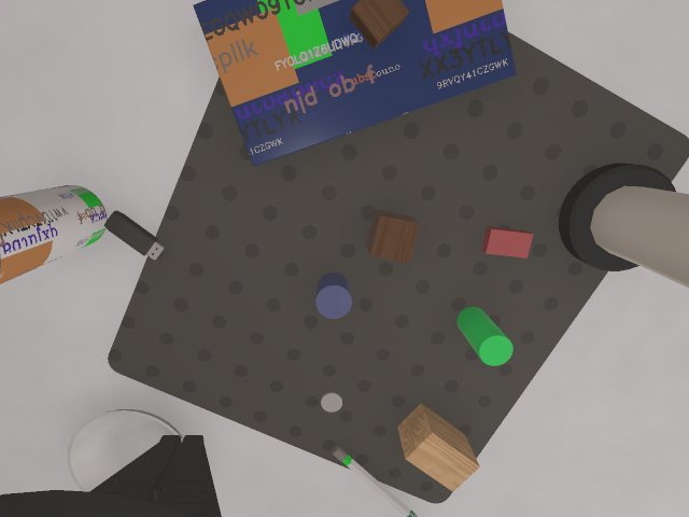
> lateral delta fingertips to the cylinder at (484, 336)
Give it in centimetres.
Best guess: 17.0 cm right.
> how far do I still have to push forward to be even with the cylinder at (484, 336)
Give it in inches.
About 7.9 in along the axis.
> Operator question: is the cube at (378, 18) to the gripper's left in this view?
Nope
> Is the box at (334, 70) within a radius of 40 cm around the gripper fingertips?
Yep
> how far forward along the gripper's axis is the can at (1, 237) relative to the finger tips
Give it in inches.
The can at (1, 237) is 5.6 in ahead.
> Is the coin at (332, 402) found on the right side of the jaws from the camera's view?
Yep
